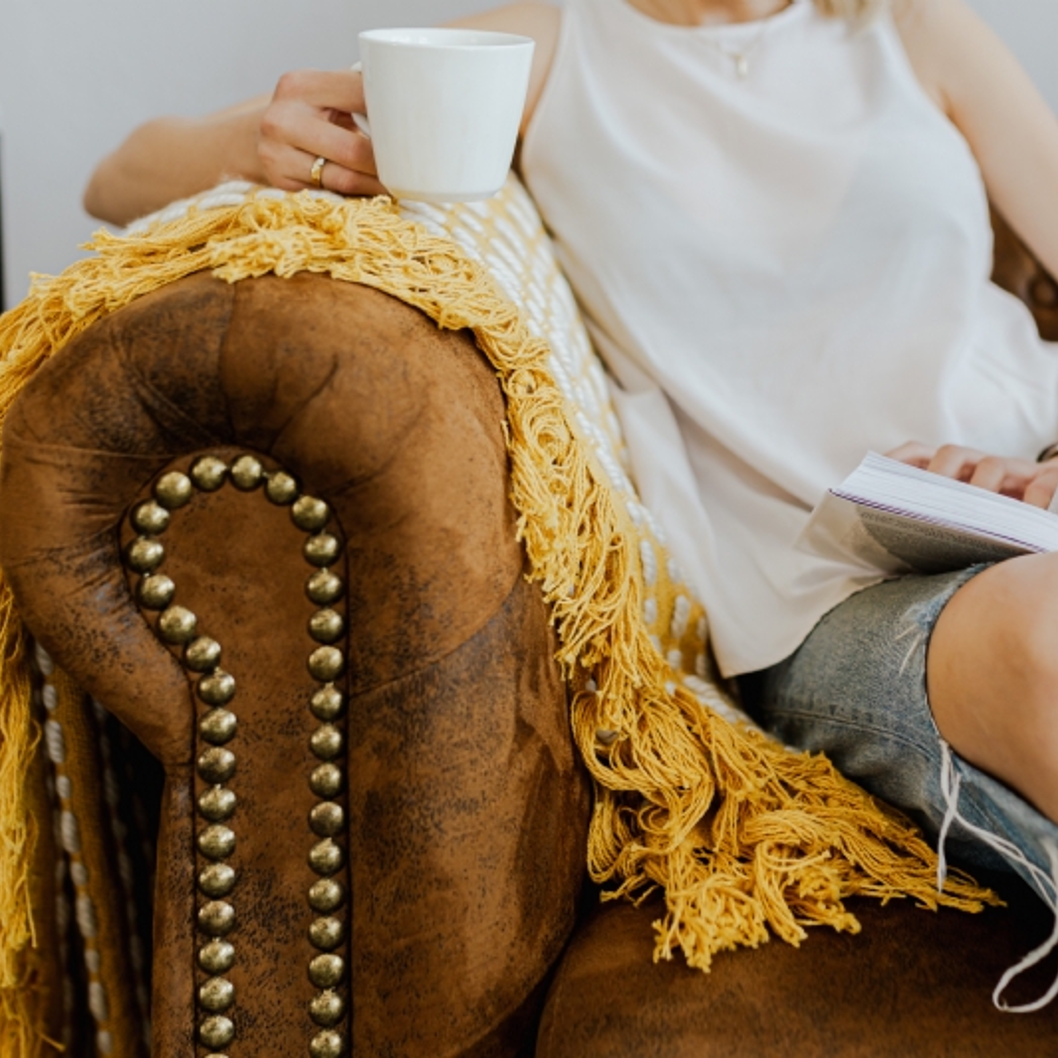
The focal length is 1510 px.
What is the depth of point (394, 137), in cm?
78.7
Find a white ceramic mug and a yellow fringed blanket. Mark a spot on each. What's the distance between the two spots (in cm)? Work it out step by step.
White ceramic mug: at (445, 110), depth ≈ 77.4 cm
Yellow fringed blanket: at (572, 538), depth ≈ 78.5 cm
Gap across the image ≈ 22.9 cm
Depth gap = 78.5 - 77.4 = 1.1 cm
Straight-line distance = sqrt(gap across the image^2 + depth gap^2) = sqrt(22.9^2 + 1.1^2) = 22.9 cm
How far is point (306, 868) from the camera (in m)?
0.753
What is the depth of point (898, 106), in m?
1.095
